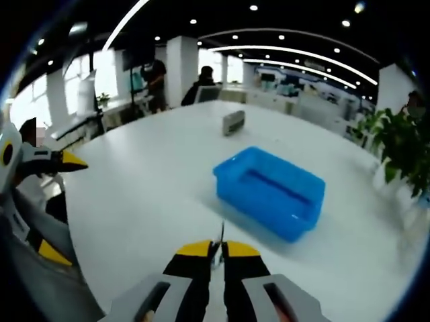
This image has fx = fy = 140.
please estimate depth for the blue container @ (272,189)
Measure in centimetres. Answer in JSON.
{"answer_cm": 25.8}
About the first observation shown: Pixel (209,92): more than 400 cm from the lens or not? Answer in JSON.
{"answer": false}
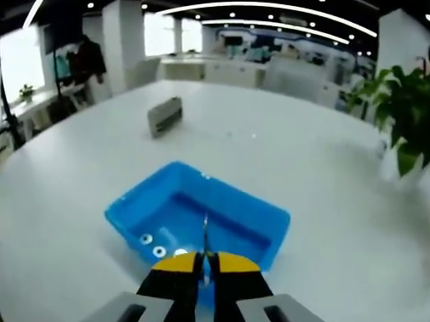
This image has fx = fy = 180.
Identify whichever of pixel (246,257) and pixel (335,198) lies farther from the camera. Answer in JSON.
{"answer": "pixel (335,198)"}
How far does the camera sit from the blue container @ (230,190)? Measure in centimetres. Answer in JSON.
{"answer_cm": 21.1}
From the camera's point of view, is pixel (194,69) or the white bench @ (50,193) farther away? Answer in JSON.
{"answer": "pixel (194,69)"}
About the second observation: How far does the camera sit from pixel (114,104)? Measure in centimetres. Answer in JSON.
{"answer_cm": 66.3}
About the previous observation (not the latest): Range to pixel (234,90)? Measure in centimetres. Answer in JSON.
{"answer_cm": 272.5}
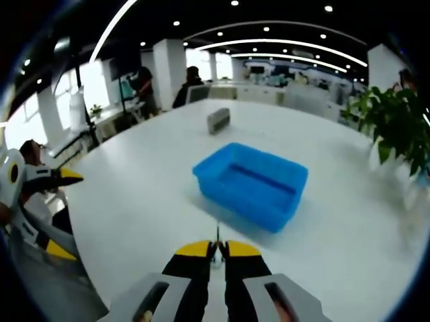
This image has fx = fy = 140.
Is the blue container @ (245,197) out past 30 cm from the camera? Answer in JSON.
{"answer": false}
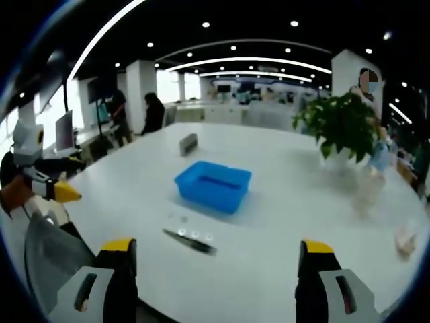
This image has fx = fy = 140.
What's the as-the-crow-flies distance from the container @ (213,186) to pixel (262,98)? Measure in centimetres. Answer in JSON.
{"answer_cm": 529.6}
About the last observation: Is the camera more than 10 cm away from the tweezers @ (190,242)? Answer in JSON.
{"answer": true}
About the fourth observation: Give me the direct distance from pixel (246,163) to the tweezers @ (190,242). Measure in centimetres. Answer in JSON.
{"answer_cm": 36.2}
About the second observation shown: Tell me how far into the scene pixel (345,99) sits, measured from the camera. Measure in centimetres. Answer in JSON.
{"answer_cm": 265.8}
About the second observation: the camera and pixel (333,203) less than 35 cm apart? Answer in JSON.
{"answer": true}
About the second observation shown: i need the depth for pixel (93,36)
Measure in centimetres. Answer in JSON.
{"answer_cm": 274.3}
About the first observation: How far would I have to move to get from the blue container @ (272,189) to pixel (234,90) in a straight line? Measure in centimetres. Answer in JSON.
{"answer_cm": 306.0}
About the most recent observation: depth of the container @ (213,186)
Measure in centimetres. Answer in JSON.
{"answer_cm": 40.6}
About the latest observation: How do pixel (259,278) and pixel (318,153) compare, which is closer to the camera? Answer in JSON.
{"answer": "pixel (259,278)"}
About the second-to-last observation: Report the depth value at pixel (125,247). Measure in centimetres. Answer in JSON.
{"answer_cm": 17.0}
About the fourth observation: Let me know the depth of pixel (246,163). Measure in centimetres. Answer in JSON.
{"answer_cm": 52.7}
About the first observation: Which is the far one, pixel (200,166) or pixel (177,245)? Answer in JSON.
{"answer": "pixel (200,166)"}
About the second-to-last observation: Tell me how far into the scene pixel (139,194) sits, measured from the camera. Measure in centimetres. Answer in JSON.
{"answer_cm": 26.6}
